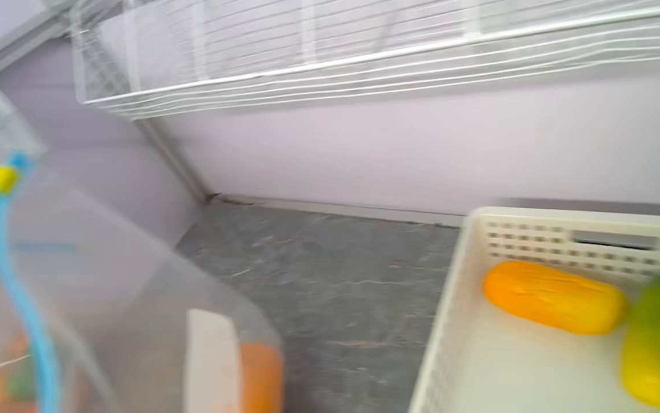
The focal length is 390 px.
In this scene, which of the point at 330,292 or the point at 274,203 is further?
the point at 274,203

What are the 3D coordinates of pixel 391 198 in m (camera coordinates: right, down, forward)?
(0.088, -0.011, 0.571)

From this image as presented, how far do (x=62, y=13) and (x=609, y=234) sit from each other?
0.76 m

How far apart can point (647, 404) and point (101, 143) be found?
77.7 centimetres

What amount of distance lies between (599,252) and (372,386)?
0.821ft

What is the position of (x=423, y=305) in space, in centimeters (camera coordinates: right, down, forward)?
(11.0, 11.0, 45.8)

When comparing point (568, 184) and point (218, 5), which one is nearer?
point (568, 184)

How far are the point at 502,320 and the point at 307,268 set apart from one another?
10.50 inches

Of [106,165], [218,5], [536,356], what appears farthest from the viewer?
[106,165]

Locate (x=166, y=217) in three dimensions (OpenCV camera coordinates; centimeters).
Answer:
(-33.0, 2.2, 76.5)

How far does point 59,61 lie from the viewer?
0.61m

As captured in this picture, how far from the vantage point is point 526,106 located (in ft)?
1.30

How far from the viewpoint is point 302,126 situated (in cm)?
55.9

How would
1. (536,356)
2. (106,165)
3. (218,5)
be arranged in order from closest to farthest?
(536,356) < (218,5) < (106,165)

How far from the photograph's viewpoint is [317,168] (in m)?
0.60

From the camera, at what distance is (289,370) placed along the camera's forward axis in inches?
18.21

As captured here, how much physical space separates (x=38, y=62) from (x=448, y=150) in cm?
61.8

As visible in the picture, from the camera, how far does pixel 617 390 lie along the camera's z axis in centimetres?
32.9

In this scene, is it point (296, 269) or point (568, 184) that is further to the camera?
point (296, 269)

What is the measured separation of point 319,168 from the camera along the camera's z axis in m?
0.60

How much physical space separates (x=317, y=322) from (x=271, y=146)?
27.2 cm

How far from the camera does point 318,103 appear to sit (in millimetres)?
515

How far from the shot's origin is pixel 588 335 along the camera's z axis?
14.38 inches
